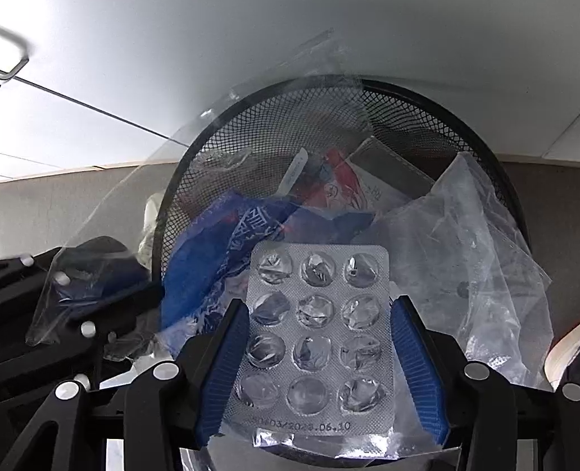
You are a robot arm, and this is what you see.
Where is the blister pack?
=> The blister pack is between the gripper's fingers, above the round mesh bin.
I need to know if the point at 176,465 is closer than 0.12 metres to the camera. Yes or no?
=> Yes.
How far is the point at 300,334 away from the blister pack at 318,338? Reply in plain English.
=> They're about 0.006 metres apart.
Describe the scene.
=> A gripper with blue-grey fingers is over a round black mesh bin holding plastic wrappers and clear film. A silver blister pack with rows of round pockets is between the fingers. Pale panels are visible behind the bin.
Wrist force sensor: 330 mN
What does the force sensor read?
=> 330 mN
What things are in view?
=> In view are a blister pack, a black mesh bin, clear plastic film, blue and red wrappers, and gripper fingers.
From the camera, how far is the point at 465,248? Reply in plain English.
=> 0.136 metres or so.
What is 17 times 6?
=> 102
